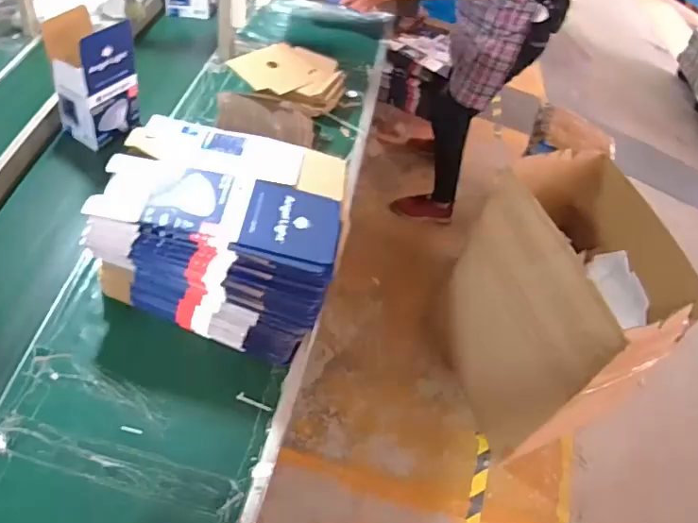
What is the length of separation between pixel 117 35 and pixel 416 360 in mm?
1307

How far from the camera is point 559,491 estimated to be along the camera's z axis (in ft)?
5.585

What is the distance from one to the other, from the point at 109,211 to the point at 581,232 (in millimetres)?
1474

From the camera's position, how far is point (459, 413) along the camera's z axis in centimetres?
173.4

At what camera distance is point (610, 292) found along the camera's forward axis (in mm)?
1644

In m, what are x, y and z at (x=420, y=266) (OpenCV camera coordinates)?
(0.256, 0.015, 2.065)

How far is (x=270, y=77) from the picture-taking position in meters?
1.233

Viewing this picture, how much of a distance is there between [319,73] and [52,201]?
65.1 cm

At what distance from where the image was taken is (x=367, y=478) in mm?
1521

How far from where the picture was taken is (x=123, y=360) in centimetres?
82.6

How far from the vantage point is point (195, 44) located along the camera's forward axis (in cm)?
152.5

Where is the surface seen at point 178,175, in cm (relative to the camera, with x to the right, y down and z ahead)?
(-24.4, -12.9, 82.1)

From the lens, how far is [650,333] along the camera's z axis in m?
1.233

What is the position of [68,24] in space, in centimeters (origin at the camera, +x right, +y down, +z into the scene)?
(-51.3, -48.5, 97.6)

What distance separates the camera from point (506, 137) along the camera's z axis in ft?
9.016
